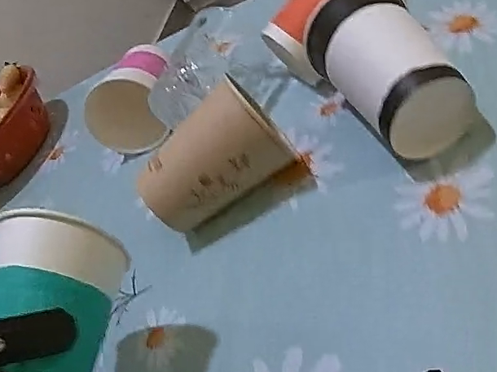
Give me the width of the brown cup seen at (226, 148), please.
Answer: ~57 millimeters
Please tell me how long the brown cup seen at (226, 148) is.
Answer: ~90 millimeters
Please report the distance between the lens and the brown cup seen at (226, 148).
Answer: ~280 millimeters
